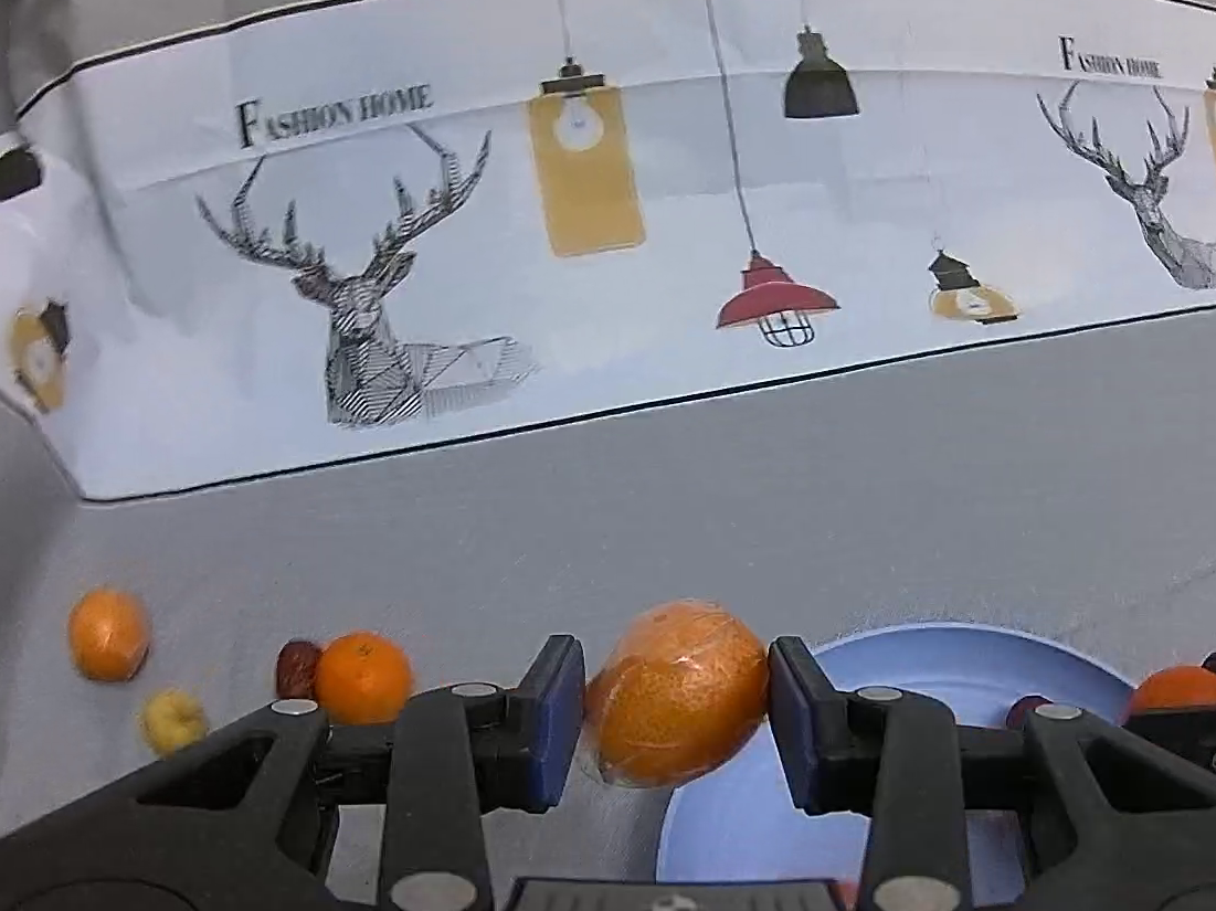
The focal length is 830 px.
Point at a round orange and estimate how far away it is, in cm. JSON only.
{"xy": [677, 697], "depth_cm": 14.2}
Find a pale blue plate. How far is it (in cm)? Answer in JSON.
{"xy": [732, 822], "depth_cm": 25.2}
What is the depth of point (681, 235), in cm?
51.1
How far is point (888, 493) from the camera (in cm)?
39.1
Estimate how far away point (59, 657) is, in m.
0.288
